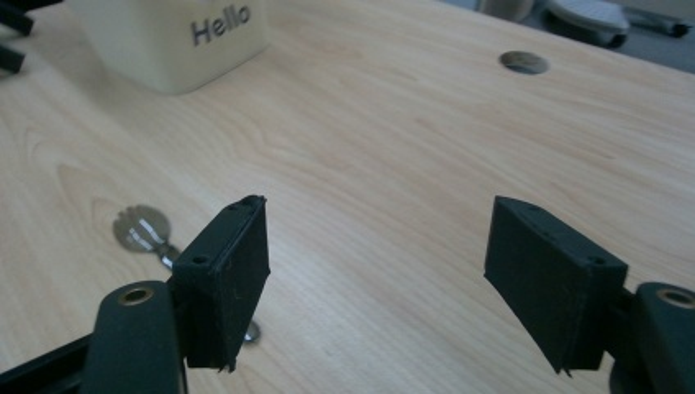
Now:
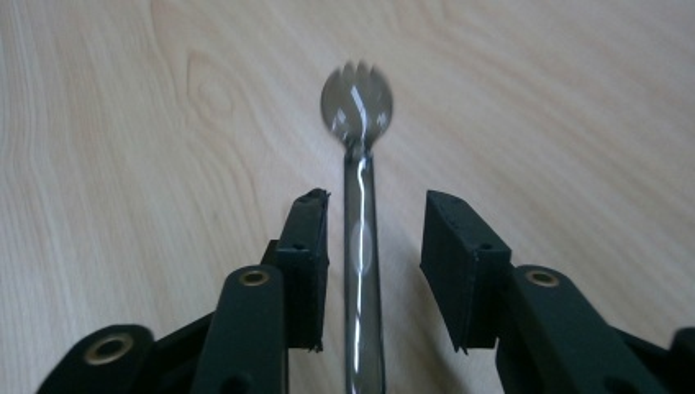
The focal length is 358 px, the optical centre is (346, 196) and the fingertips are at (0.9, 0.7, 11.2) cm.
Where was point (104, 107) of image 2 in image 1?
[29, 250]
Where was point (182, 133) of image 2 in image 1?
[93, 254]
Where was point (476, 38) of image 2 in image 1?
[284, 153]
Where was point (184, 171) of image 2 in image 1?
[97, 278]
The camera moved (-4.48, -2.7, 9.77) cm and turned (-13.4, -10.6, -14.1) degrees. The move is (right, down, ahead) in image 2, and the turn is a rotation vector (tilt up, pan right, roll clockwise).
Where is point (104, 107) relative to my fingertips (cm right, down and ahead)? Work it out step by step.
Same point in image 1: (29, 250)
Lens distortion: small
With the camera's turn undone = (29, 250) rotated by (13.4, 10.6, 14.1) degrees = (134, 102)
Parallax in x = 134 - 104 = 30 px
Pixels from centre = 134 - 346 = -212 px
Depth = (focal length × move right - pixels from centre × move ahead) / parallax = (358 × (-4.48) - (-212) × 9.77) / 30 = (-1603.84 - (-2071.24)) / 30 = 467.4 / 30 = 15.6 cm
Right of the camera ≈ -10.7 cm
Down from the camera ≈ -4.0 cm
Offset = (right, down, depth) - fingertips = (-10.7, -4.0, 15.6) - (0.9, 0.7, 11.2) = (-11.6, -4.7, 4.4) cm
Between the fingers? no
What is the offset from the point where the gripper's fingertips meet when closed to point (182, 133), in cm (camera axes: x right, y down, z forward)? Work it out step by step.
Same point in image 1: (93, 254)
Lens distortion: small
With the camera's turn undone = (93, 254) rotated by (13.4, 10.6, 14.1) degrees = (184, 119)
Parallax in y = 119 - 133 = -14 px
Pixels from centre = 119 - 196 = -77 px
Depth = (focal length × move down - pixels from centre × move ahead) / parallax = (358 × (-2.7) - (-77) × 9.77) / (-14) = (-966.6 - (-752.29)) / (-14) = -214.31 / (-14) = 15.3 cm
Right of the camera = (x - centre x) × depth / focal length = (182 - 346) × 15.3 / 358 = -7.0 cm
Down from the camera = (y - centre y) × depth / focal length = (133 - 196) × 15.3 / 358 = -2.7 cm
Offset = (right, down, depth) - fingertips = (-7.0, -2.7, 15.3) - (0.9, 0.7, 11.2) = (-7.9, -3.4, 4.1) cm
Between the fingers? no
